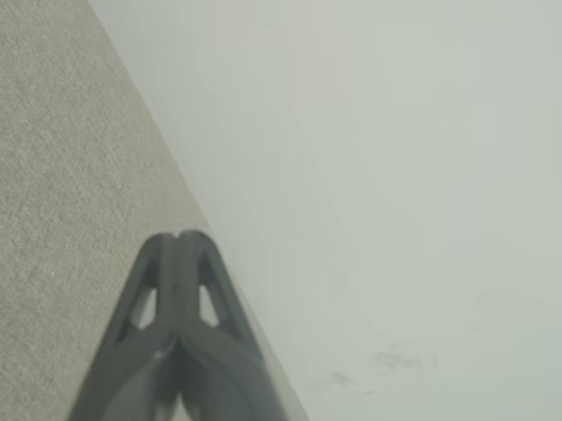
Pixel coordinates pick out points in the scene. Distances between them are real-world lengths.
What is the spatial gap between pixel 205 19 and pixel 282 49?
0.085m

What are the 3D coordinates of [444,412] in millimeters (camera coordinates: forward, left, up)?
(987, -265, -330)

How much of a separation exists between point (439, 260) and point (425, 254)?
23 mm

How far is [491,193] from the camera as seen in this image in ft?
2.385

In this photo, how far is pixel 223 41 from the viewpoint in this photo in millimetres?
608

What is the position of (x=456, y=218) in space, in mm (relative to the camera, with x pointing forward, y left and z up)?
(751, -215, -10)

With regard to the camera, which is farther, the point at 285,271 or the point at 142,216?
the point at 285,271

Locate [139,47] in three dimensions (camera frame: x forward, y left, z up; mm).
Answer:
(607, 151, 175)

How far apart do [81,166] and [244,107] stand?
386 mm

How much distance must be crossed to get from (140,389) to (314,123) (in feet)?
1.995

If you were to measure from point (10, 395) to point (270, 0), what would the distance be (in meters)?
0.480

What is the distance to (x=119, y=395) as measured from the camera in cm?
7.1

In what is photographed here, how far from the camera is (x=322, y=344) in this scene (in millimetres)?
889

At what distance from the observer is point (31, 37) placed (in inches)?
10.68

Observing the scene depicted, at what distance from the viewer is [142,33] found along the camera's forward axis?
0.600 meters

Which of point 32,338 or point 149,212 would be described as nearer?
point 32,338

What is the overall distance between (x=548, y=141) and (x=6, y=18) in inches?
23.79

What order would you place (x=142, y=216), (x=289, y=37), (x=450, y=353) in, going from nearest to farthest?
(x=142, y=216)
(x=289, y=37)
(x=450, y=353)

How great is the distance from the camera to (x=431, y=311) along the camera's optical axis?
84.7 cm

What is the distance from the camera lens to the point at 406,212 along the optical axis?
29.26 inches

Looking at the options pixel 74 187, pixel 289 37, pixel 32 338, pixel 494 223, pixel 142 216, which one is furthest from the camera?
pixel 494 223

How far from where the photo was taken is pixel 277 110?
2.154 ft
